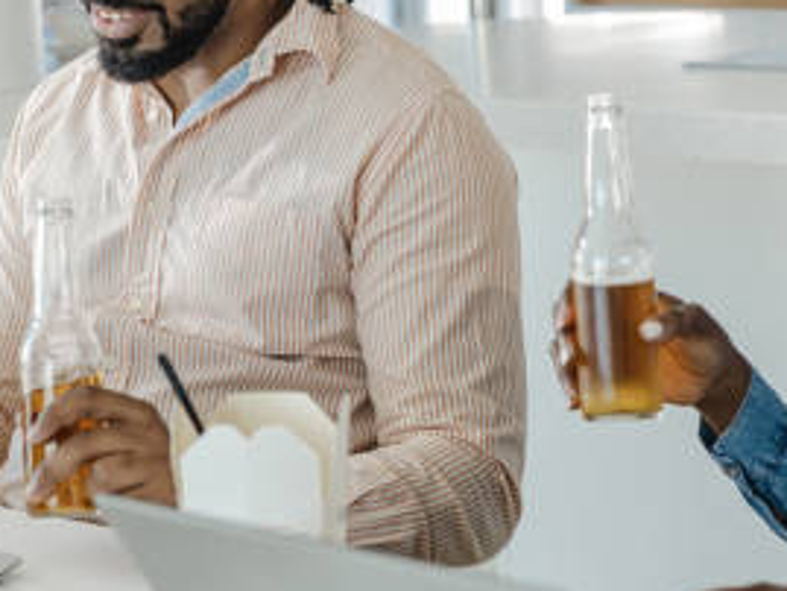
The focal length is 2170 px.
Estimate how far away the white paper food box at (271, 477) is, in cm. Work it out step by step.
Opposite edges: (174, 464), (349, 464)
Physical size ≈ 10.7 cm
Apparent size = 349 − 174 = 175 px
Depth = focal length × physical size / apparent size = 2170 × 10.7 / 175 = 132.7 cm
